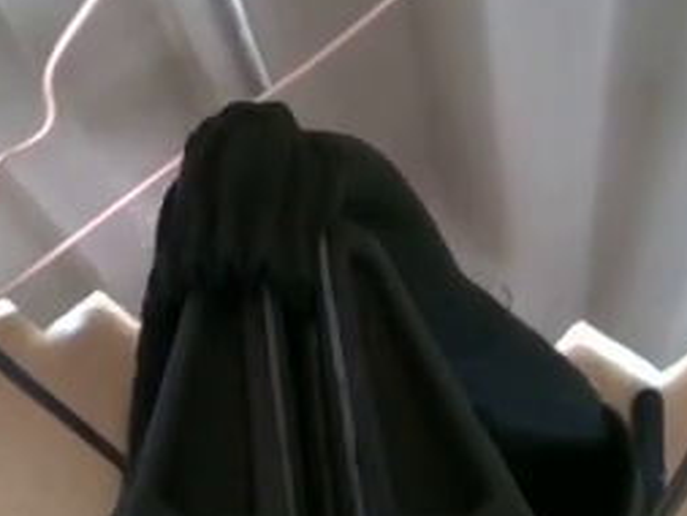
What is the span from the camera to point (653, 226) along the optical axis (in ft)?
3.28

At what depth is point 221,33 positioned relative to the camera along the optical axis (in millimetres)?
779

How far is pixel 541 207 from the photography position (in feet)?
3.33

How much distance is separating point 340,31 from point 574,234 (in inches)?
16.95

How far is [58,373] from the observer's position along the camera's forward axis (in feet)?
4.84

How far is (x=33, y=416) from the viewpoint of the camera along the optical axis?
145.4 cm

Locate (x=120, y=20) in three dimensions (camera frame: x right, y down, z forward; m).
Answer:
(-0.198, -0.211, 0.762)

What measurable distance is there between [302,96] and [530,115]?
8.55 inches

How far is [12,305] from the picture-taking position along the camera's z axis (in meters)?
1.37

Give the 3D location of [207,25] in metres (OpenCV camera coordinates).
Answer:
(-0.121, -0.205, 0.770)

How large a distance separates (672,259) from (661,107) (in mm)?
270

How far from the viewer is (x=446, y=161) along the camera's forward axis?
947 mm

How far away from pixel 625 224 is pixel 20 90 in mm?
672

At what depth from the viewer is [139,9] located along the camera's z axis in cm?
74.5

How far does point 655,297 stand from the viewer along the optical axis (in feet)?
3.72

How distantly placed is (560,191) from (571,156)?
6.4 cm

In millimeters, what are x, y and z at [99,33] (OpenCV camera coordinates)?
(-223, -205, 781)
